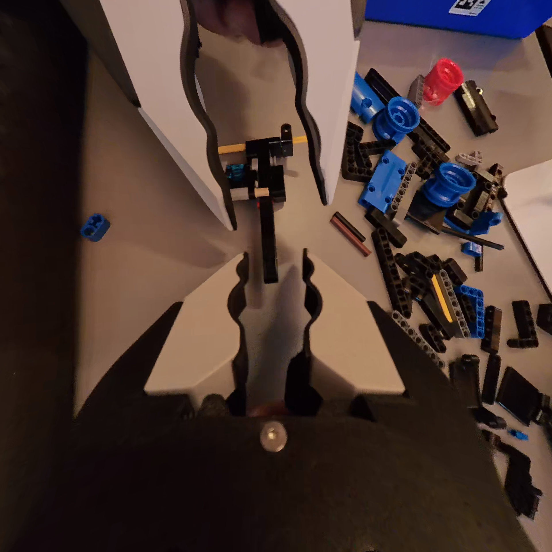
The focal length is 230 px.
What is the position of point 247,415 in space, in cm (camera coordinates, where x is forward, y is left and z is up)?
(13.8, 1.7, -8.3)

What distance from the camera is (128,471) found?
4.4 centimetres

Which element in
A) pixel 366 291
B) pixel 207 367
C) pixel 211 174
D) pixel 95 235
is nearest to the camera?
pixel 207 367

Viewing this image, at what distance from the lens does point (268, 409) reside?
0.463 feet

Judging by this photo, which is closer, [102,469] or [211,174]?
[102,469]

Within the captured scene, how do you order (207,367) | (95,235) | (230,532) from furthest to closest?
(95,235) > (207,367) > (230,532)

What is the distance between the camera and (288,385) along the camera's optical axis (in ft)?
0.481

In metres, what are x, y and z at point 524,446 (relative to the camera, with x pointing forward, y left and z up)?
(0.179, -0.192, -0.131)

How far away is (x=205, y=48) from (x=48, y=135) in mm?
133

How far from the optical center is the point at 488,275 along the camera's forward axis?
205mm

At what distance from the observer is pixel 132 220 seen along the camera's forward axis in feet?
0.472

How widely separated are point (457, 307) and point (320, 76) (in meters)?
0.184

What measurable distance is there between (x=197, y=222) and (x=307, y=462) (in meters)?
0.142

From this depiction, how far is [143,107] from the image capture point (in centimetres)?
8.9

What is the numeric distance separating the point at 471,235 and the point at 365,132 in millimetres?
127

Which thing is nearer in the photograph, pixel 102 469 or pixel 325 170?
pixel 102 469

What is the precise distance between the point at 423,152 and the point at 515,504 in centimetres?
27.3

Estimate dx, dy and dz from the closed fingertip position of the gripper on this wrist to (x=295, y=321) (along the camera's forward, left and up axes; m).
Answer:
(0.004, -0.012, -0.045)

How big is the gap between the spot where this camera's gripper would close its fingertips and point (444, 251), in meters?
0.151

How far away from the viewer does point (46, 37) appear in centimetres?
13.5

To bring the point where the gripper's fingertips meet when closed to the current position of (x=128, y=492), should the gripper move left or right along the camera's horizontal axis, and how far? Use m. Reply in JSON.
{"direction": "left", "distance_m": 0.027}

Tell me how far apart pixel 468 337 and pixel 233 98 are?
257 millimetres

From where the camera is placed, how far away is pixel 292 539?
0.037 meters

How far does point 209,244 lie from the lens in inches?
6.00

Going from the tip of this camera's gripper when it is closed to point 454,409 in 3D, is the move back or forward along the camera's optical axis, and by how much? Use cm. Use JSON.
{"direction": "back", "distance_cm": 9.4}

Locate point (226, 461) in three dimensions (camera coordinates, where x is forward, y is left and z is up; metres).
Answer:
(0.046, 0.010, -0.037)

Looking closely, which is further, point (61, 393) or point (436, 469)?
point (61, 393)
